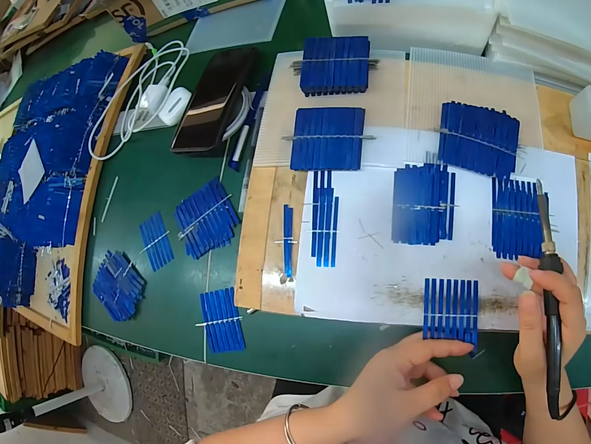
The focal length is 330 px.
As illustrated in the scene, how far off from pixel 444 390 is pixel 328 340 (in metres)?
0.136

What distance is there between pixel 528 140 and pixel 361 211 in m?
0.198

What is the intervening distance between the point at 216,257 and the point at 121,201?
0.192 m

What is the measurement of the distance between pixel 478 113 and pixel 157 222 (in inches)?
15.99

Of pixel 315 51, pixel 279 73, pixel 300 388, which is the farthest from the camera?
pixel 300 388

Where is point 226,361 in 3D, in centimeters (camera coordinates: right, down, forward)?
(-8.7, 15.7, 35.6)

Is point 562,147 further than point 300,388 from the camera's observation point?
No

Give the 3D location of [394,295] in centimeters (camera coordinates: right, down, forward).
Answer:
(9.2, 6.9, 29.5)

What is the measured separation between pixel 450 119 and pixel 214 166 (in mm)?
279

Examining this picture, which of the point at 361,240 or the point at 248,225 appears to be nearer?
the point at 361,240

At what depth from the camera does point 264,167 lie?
1.168 feet

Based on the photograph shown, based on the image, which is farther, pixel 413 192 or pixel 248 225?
pixel 248 225

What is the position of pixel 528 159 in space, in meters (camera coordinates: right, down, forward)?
(0.235, -0.072, 0.276)

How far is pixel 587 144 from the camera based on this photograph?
269 millimetres

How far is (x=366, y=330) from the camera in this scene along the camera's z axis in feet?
1.048

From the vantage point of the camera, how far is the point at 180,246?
1.303 ft

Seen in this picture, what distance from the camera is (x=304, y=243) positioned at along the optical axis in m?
0.327

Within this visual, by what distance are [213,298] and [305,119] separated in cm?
22.5

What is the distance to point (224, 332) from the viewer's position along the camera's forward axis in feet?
1.191

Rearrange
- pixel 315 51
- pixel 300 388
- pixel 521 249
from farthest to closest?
pixel 300 388
pixel 315 51
pixel 521 249

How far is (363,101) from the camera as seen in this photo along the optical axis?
0.336 metres

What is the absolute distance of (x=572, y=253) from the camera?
250 mm

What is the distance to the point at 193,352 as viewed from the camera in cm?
37.1
